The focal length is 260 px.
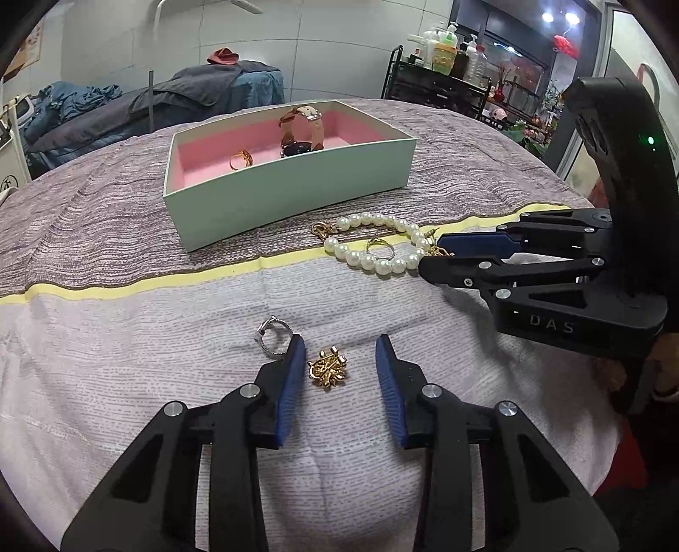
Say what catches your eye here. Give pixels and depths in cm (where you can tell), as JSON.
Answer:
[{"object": "watch", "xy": [298, 131], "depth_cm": 24.9}, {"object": "gold ring", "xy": [241, 161]}, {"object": "flat gold flower earring", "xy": [328, 367], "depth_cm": 11.4}, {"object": "pearl bracelet", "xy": [383, 267]}, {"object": "mint-green box", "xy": [293, 200], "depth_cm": 18.1}]

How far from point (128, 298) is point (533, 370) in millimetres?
250

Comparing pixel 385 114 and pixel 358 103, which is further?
pixel 358 103

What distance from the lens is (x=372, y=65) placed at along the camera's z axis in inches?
39.59

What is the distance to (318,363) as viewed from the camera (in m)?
0.115

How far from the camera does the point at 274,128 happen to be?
263 millimetres

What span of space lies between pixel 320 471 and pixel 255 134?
308 millimetres

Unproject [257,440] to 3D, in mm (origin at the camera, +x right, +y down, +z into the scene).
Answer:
(-24, 49, 63)

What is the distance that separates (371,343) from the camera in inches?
4.96

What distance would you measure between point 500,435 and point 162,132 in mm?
552

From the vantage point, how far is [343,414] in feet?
0.333

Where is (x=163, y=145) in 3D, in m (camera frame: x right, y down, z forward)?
(-0.262, -0.191, 0.289)

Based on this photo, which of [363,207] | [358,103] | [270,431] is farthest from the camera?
[358,103]

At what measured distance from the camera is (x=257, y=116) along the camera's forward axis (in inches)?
9.56

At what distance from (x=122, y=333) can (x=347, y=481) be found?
14.1cm

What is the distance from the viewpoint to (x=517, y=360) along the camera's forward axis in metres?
0.110

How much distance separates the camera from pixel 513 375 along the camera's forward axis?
105 mm

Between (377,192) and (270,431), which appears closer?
(270,431)
